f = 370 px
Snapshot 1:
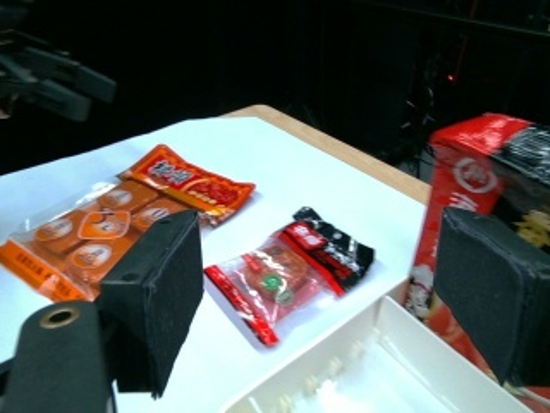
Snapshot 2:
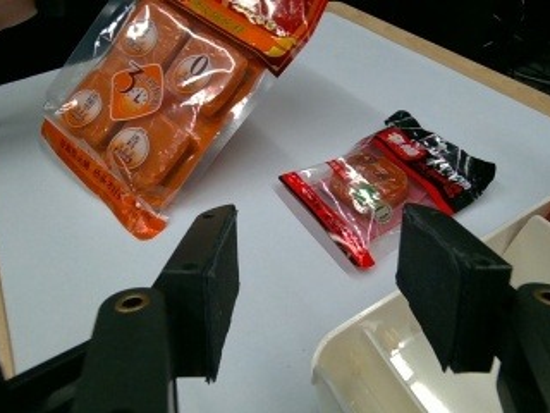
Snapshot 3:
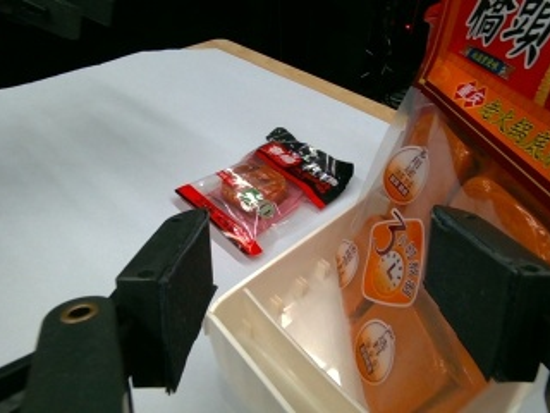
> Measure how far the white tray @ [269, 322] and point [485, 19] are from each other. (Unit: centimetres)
20.3 cm
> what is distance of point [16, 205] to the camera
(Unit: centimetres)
35.5 cm
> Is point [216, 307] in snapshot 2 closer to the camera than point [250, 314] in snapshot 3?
yes
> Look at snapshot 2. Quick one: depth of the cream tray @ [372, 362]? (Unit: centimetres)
18.1 cm
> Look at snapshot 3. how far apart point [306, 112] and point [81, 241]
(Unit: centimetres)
31.6 cm
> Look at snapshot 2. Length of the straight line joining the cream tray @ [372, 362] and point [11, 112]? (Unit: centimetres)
46.6 cm
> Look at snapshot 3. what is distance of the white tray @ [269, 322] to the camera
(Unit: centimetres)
21.8 cm
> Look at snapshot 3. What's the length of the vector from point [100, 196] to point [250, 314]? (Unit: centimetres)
21.7 cm
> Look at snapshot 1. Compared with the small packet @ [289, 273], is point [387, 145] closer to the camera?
no
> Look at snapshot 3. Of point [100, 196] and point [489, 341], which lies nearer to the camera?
point [489, 341]
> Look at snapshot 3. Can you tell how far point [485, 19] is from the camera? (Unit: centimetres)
19.2 cm
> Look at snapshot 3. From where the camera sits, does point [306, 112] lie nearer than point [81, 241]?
no
